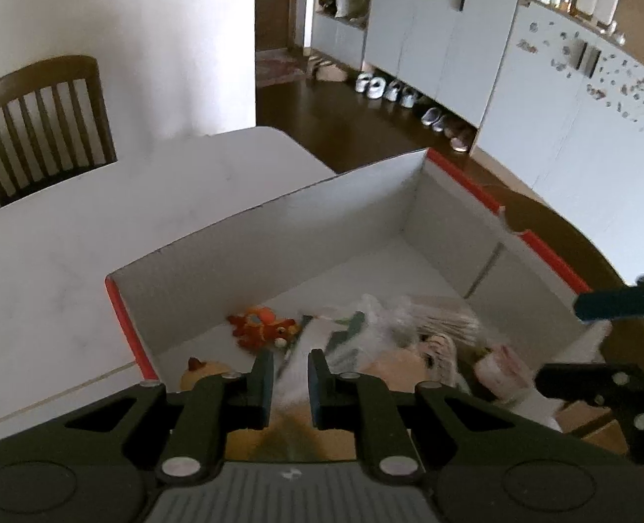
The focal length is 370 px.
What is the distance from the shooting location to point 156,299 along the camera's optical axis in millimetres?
217

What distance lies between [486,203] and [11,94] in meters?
1.035

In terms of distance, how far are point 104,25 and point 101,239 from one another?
761mm

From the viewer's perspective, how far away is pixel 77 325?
265 millimetres

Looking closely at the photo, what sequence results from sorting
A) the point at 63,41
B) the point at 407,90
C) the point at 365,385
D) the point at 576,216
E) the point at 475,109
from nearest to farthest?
1. the point at 365,385
2. the point at 63,41
3. the point at 576,216
4. the point at 475,109
5. the point at 407,90

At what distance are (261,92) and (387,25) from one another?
86.0 cm

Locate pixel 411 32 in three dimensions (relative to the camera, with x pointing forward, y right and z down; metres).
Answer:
(1.712, 0.510, -1.238)

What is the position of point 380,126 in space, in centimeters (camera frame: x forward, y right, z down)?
(188.6, 32.1, -71.8)

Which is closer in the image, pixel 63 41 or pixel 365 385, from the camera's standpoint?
pixel 365 385

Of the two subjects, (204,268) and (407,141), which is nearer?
(204,268)

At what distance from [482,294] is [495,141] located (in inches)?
64.71

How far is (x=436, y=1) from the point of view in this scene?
1482mm

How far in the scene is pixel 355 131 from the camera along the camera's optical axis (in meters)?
1.833

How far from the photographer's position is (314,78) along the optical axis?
2229mm

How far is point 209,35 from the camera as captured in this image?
0.891 meters

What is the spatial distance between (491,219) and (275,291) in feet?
0.592

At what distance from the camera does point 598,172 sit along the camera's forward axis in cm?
124.0

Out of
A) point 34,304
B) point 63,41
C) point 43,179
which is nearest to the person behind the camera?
point 34,304

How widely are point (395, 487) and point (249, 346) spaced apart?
228 mm

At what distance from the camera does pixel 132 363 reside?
0.252 metres

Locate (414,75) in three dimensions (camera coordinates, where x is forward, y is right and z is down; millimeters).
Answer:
(1856, 531, -1032)

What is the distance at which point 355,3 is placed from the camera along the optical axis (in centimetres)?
203.3

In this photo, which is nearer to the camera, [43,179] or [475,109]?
[43,179]
